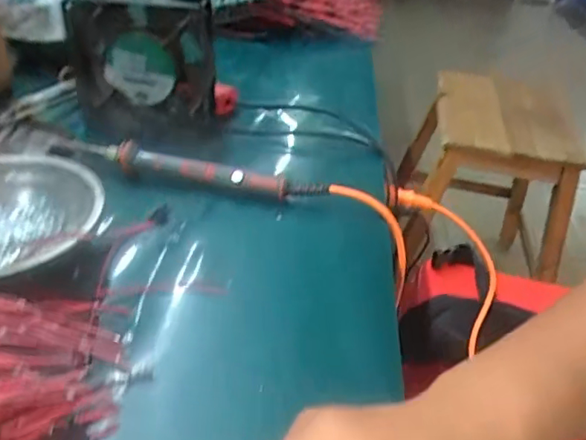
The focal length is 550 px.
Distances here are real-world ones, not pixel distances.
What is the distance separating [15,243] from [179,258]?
0.11 m

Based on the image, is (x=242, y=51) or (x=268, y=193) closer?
(x=268, y=193)

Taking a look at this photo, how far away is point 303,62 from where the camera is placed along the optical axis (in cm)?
66.9

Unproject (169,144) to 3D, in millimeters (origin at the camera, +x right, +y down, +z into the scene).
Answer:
(-115, -70, 511)

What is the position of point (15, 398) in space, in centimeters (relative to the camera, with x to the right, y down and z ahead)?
(-13.8, 8.9, 27.4)

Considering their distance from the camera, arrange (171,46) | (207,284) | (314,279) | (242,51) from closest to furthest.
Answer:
(207,284), (314,279), (171,46), (242,51)

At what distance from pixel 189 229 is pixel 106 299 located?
8.1 cm

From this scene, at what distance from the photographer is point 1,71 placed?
0.55 meters

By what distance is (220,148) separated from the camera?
0.51 metres

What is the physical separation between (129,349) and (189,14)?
11.00 inches

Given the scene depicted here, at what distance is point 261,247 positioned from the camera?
0.40 meters

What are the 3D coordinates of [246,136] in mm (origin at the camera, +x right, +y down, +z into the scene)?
(-43, -77, 503)

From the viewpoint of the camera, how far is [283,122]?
0.55m

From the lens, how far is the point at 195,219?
1.323 feet

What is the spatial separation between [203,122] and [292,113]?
98 mm

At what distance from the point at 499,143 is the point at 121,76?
1.13 meters

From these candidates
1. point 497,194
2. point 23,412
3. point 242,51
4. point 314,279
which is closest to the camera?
point 23,412

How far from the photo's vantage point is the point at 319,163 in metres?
0.53

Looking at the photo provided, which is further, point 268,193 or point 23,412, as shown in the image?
point 268,193

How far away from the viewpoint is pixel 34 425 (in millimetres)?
267

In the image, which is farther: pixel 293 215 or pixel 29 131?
pixel 29 131

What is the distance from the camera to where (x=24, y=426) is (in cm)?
26.5

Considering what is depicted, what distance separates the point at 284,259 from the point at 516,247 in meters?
1.46
